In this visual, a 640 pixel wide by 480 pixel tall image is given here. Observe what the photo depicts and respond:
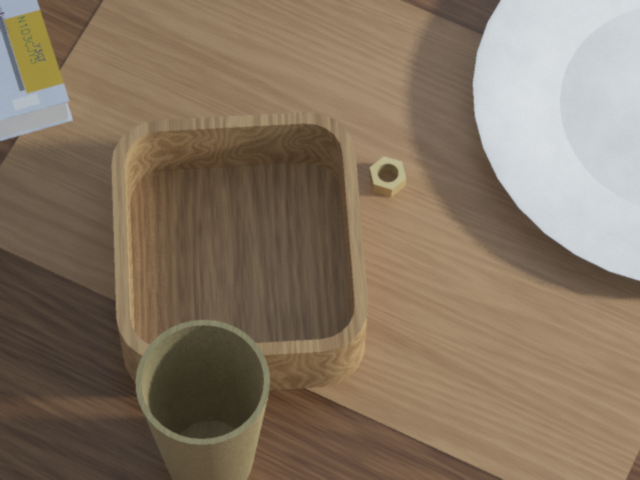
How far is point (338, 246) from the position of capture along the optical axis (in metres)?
1.299

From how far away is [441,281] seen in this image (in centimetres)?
129.4

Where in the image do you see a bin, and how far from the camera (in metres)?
(243, 239), 1.301 metres

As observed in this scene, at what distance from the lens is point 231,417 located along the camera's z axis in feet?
4.072

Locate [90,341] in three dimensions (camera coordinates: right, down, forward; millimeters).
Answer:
(-130, 57, 1276)

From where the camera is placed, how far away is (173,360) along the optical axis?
3.868 ft

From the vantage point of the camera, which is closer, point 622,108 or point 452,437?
point 452,437

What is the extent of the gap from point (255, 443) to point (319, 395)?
84 millimetres

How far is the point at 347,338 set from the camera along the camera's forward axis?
1.222m

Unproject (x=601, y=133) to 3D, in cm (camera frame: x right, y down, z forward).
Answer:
(16.6, -6.3, 133.2)

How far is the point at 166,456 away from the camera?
3.885 feet

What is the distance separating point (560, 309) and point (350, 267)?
127 mm

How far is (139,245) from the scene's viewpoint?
4.259 ft

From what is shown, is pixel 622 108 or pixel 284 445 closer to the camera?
pixel 284 445

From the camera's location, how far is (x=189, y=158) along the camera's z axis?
1.307 m

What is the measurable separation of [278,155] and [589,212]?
18.3cm

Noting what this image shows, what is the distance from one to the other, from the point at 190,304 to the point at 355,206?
0.367ft
